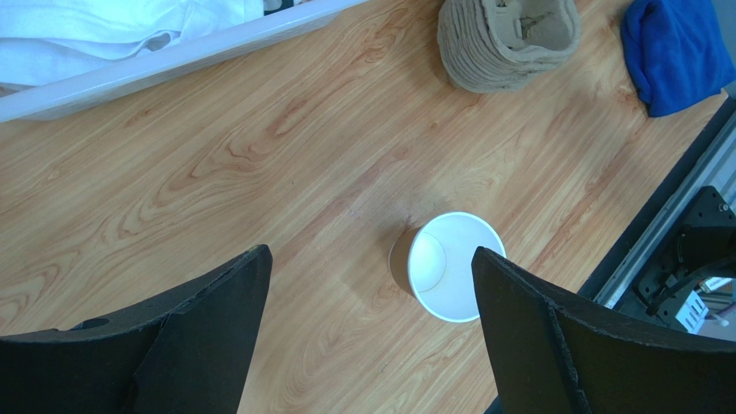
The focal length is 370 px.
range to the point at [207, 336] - 9 centimeters
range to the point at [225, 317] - 10 centimeters
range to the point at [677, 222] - 49 centimeters
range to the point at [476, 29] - 32 centimeters
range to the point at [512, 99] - 44 centimeters
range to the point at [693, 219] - 49 centimeters
